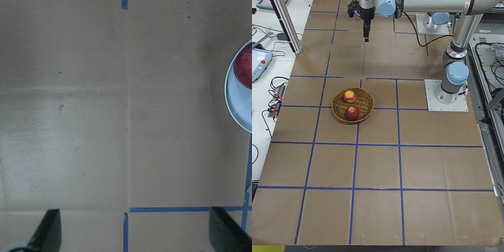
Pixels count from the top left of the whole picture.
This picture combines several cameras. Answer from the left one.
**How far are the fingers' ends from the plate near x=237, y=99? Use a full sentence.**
From the fingertips, the distance to the plate near x=237, y=99 comes to 35.6 cm.

